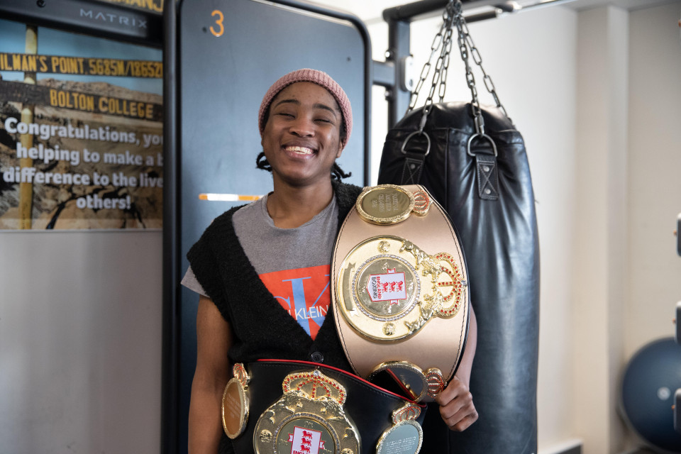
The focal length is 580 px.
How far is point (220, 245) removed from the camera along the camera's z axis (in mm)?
1094

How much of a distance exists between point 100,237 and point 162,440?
0.59 metres

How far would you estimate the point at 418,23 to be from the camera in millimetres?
2629

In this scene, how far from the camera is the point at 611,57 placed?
3.45m

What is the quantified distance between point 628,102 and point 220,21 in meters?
2.97

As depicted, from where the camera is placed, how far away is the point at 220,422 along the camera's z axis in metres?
1.11

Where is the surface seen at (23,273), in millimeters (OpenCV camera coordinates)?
(-823, 121, 1519)

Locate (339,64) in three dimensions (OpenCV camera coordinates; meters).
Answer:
(0.00, -0.49, 1.76)

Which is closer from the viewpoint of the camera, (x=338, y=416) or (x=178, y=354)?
(x=338, y=416)

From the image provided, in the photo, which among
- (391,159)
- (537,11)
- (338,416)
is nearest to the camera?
(338,416)

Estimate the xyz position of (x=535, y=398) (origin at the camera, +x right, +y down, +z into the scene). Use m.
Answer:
(0.43, 0.38, 1.30)

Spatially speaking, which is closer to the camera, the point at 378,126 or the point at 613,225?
the point at 378,126

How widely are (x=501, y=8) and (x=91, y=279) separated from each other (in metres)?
1.46

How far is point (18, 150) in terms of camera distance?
4.89 feet

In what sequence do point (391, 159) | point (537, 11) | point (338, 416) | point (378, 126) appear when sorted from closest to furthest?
point (338, 416), point (391, 159), point (378, 126), point (537, 11)

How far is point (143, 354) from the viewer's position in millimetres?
1747

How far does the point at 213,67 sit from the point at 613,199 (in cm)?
279

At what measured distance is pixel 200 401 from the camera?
1.09 m

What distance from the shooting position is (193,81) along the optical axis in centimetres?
146

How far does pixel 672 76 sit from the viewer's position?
136 inches

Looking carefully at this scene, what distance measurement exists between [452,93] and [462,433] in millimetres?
1925

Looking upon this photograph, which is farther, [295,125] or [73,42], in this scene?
[73,42]

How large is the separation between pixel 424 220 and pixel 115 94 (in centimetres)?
105
